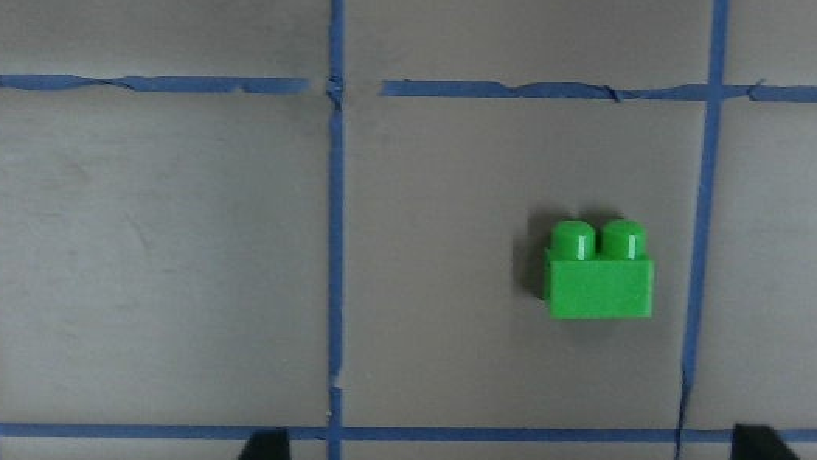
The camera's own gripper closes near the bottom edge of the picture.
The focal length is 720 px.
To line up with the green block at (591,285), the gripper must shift right.
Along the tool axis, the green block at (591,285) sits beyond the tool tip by 28.5 cm.
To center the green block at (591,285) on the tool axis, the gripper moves 7.2 cm to the right and 3.6 cm down.
